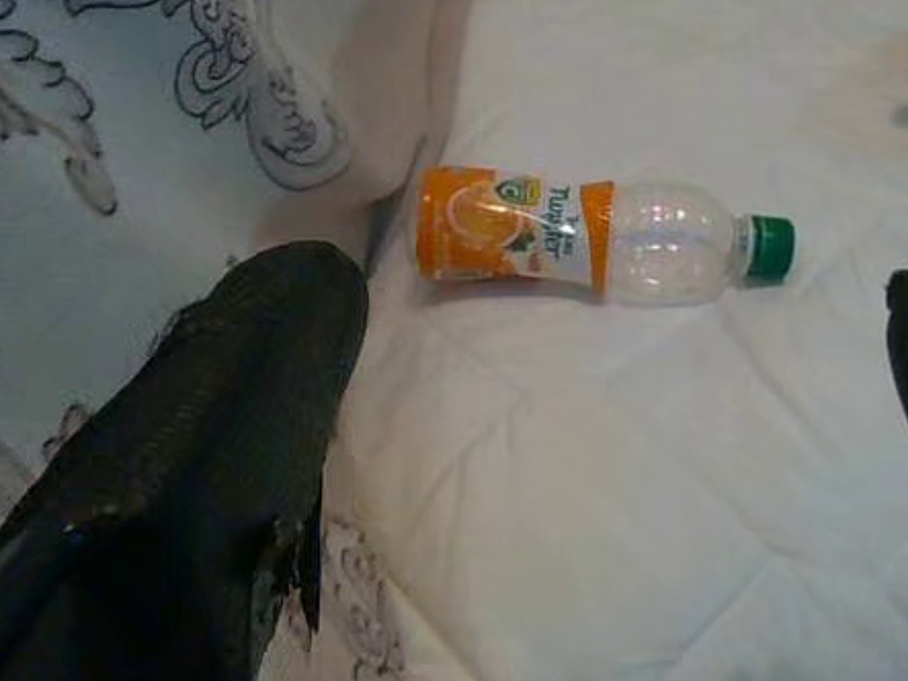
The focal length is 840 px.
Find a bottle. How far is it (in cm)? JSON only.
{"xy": [644, 245], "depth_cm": 39.4}
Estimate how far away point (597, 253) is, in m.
0.39
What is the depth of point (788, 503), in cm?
32.0
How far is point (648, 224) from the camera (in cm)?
39.3
